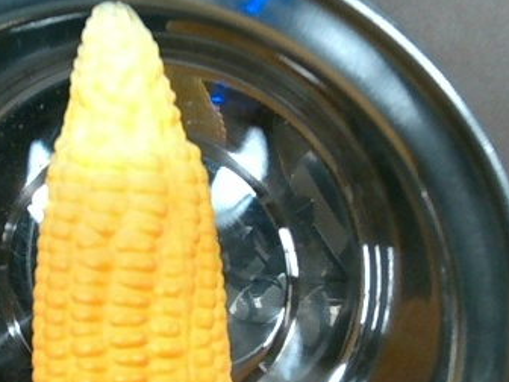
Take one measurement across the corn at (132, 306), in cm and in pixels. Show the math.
Real size ≈ 4.3 cm
Edges: (34, 306), (224, 306)
Size in the image = 224 − 34 = 190 px
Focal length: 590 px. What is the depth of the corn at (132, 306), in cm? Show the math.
Depth = focal length × real size / size in the image = 590 × 4.3 / 190 = 13.4 cm
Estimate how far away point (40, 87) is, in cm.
19.4
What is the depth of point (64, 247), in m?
0.124
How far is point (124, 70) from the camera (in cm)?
12.3
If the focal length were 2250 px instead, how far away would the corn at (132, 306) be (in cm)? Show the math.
Depth = focal length × real size / size in the image = 2250 × 4.3 / 190 = 50.9 cm
